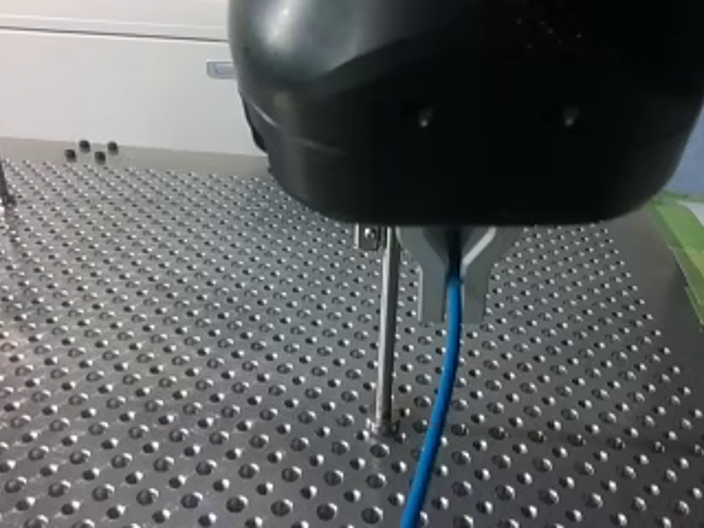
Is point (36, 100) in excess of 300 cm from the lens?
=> no
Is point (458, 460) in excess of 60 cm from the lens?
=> no
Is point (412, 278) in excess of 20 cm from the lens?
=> yes
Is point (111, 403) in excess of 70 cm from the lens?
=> no
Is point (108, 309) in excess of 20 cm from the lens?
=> yes
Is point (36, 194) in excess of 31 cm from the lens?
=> yes
